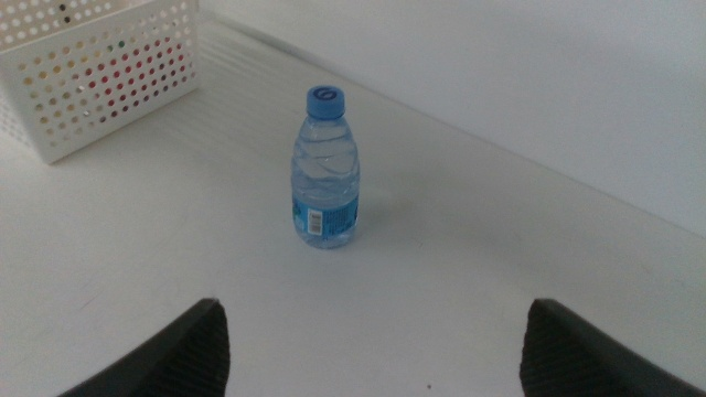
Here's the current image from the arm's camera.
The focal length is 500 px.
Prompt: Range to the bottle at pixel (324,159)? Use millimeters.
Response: 424

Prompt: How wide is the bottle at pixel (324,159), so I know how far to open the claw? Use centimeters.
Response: 6.0

